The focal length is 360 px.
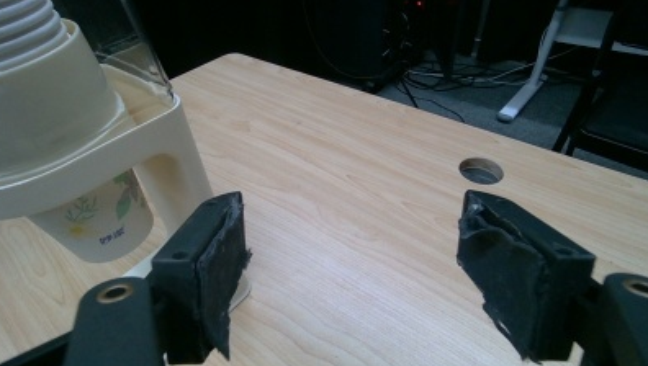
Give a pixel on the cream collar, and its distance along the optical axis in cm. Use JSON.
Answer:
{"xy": [74, 167], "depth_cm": 16.1}

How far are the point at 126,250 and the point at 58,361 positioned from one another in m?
0.19

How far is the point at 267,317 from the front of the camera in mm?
295

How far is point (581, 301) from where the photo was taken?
0.215 ft

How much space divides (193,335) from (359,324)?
241 mm

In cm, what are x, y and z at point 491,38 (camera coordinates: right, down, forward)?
(93.0, -80.3, 197.9)

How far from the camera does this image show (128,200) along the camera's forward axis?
0.21 meters

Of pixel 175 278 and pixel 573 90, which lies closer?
pixel 175 278

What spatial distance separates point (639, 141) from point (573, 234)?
0.68 meters

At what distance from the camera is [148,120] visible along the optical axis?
181mm

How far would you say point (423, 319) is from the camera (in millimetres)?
287

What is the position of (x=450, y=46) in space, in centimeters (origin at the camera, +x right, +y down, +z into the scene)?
(56.7, -61.1, 159.8)

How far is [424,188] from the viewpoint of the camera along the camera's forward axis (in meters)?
0.40

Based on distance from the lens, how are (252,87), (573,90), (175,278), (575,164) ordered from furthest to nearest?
(573,90), (252,87), (575,164), (175,278)

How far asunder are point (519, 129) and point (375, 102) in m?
1.28

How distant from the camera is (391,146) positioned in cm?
46.2

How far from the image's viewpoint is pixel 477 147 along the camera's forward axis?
0.45 m

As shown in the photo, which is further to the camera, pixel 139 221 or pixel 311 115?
pixel 311 115
